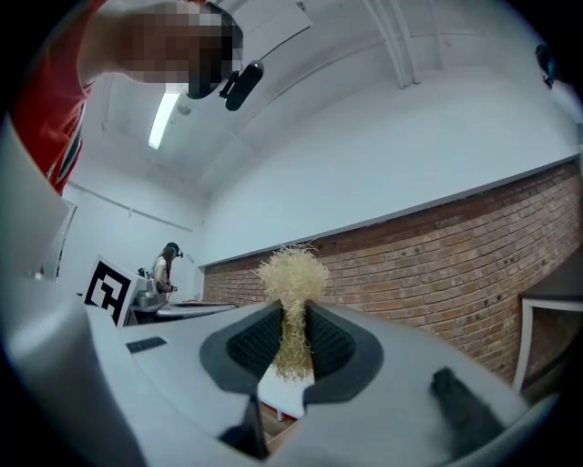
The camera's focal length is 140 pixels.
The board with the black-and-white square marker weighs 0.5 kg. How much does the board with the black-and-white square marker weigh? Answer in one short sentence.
It weighs 0.5 kg.
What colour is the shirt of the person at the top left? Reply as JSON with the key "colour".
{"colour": "red"}
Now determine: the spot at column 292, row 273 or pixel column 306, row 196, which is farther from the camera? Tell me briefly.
Pixel column 306, row 196 sits farther back.
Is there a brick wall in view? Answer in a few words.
Yes, there is.
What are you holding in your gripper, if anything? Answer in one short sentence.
I'm holding a bundle of pale yellow, shredded, straw-like strands.
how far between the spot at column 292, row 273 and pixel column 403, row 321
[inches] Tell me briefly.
Around 38.3 inches, point to point.
